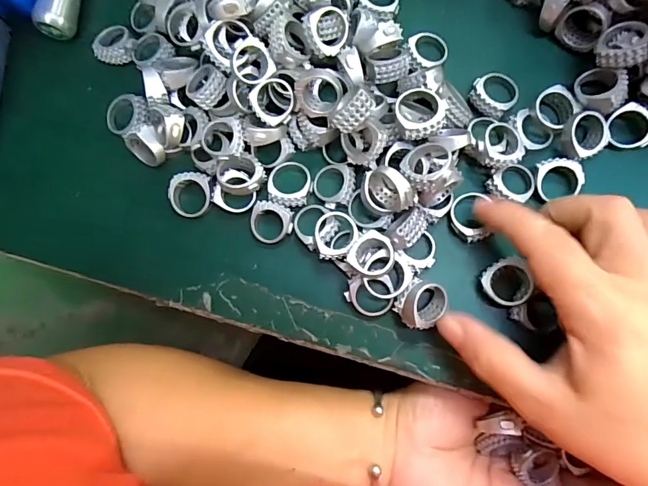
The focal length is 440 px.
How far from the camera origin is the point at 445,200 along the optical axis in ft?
0.767

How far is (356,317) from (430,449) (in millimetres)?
81

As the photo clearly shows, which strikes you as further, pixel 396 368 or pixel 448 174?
pixel 396 368

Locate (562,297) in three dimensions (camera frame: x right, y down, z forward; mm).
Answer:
(99, 22, 184)

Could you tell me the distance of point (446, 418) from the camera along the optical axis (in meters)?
0.238

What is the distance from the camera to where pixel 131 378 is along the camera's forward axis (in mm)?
237

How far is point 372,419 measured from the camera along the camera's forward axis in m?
0.246

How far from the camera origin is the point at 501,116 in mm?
236

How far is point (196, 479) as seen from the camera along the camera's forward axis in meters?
0.230

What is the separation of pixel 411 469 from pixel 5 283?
129.1cm

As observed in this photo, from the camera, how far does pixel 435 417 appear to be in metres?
0.239

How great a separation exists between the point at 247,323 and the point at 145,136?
0.114m

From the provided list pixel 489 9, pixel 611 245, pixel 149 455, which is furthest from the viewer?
pixel 489 9

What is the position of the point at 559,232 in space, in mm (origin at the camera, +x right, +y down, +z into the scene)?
(101, -5, 190)

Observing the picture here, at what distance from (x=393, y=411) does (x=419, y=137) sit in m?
0.149

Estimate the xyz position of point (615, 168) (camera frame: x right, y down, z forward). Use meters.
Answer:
(0.154, -0.039, 0.234)

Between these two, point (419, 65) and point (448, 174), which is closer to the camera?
point (448, 174)

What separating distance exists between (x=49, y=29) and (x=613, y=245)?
0.312 m

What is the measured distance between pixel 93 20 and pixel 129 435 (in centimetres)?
24.3

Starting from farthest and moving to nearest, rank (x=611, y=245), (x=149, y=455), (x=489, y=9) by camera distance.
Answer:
(x=489, y=9), (x=149, y=455), (x=611, y=245)

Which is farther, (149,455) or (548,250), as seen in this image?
(149,455)

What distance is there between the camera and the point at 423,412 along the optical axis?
0.242 metres

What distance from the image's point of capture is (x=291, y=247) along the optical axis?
0.242 meters
